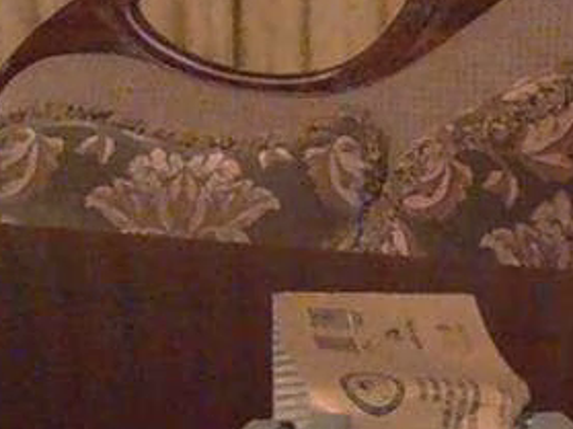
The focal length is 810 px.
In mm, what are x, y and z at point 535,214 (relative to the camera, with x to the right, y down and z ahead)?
(385, 0, 1207)

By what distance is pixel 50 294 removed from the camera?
34.2 cm

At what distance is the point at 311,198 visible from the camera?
4.401ft

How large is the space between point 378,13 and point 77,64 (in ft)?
2.56

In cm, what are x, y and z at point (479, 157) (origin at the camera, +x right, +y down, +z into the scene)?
(30.7, -9.1, 124.8)

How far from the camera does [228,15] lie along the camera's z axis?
82.29 inches

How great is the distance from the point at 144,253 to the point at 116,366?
98 mm

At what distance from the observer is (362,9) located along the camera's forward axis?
2.03 metres

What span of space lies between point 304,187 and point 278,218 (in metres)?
0.07

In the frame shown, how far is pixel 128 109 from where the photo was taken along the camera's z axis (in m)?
1.52

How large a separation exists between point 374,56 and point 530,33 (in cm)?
30.1

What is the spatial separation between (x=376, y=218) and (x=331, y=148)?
0.14 m

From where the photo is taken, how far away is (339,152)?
135.8 cm

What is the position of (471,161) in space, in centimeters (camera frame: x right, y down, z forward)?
(29.4, -8.5, 124.9)

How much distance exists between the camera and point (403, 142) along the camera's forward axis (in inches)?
56.62

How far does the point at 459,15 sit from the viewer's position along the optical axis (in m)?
1.48

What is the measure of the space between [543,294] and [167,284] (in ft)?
0.53

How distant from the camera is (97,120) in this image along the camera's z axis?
4.692 ft
